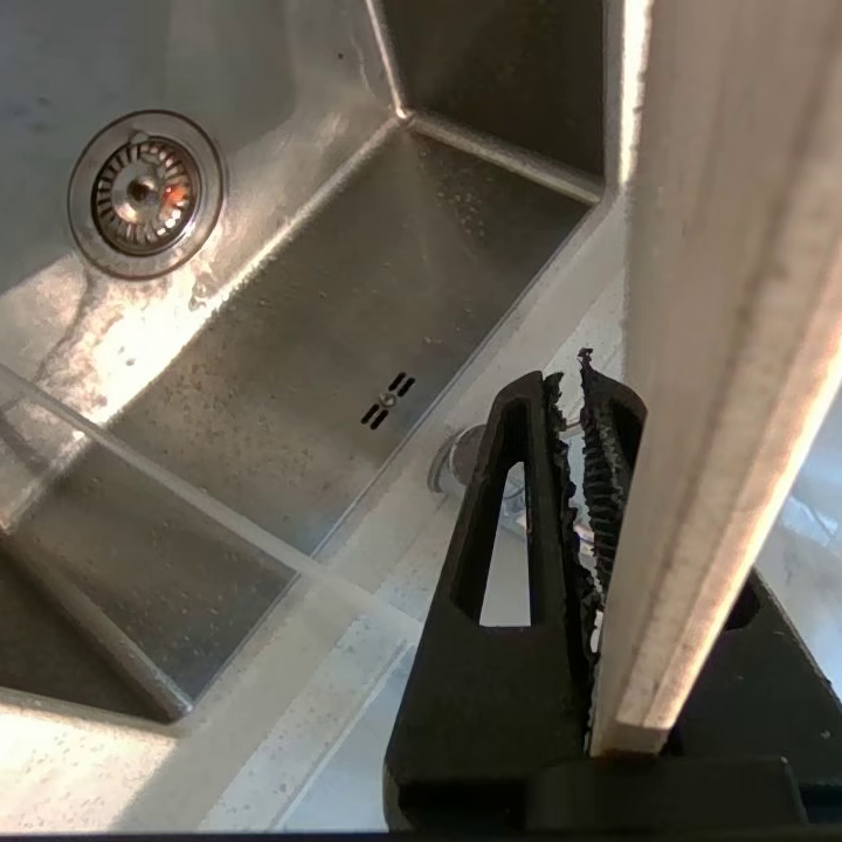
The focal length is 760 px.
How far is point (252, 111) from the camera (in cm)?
54.5
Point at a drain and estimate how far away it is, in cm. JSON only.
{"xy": [144, 183], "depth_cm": 50.2}
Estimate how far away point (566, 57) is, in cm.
53.4
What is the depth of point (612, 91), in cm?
53.9
